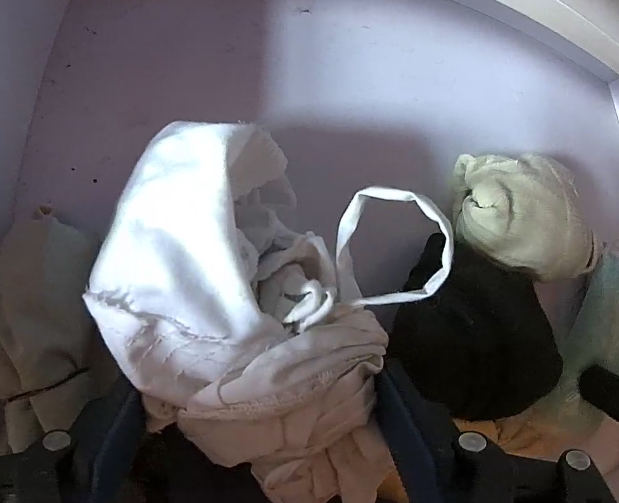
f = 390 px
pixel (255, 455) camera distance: 0.094 m
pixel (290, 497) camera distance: 0.101 m
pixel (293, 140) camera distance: 0.165 m
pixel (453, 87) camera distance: 0.194 m
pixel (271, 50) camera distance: 0.167 m
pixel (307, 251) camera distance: 0.111 m
